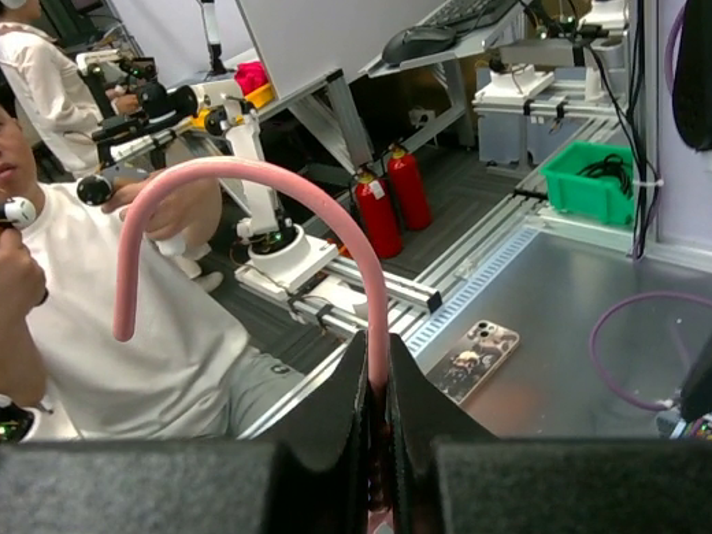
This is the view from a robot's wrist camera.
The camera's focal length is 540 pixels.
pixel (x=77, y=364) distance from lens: 109.4 cm
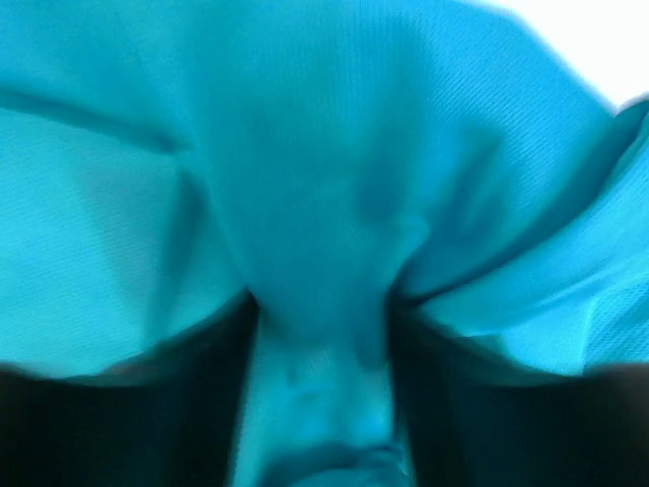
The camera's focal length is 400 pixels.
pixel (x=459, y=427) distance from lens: 6.2 cm
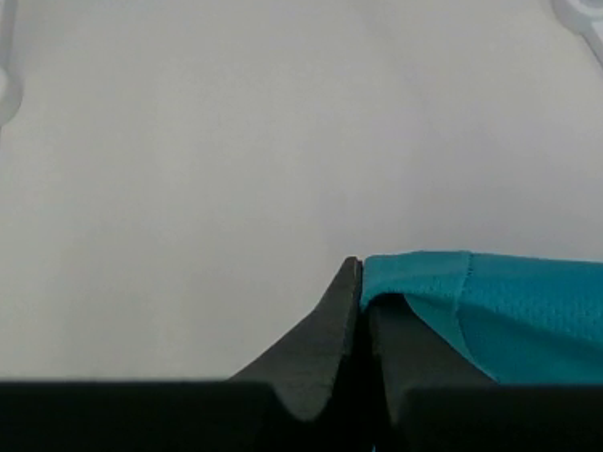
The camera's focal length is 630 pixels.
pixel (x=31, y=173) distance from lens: 54.3 cm
